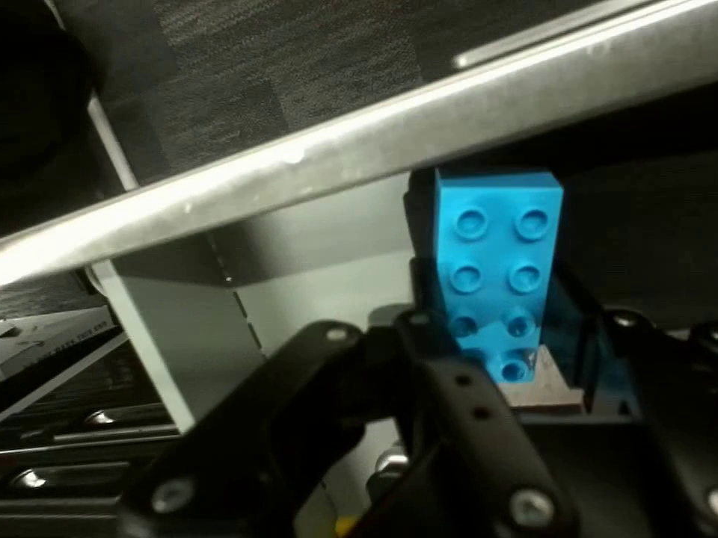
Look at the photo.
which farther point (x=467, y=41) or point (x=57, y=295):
Point (x=57, y=295).
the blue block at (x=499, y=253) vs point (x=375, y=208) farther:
Point (x=375, y=208).
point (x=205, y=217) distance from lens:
17.2 centimeters.
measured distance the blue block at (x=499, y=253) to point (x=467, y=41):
95.0 centimeters.
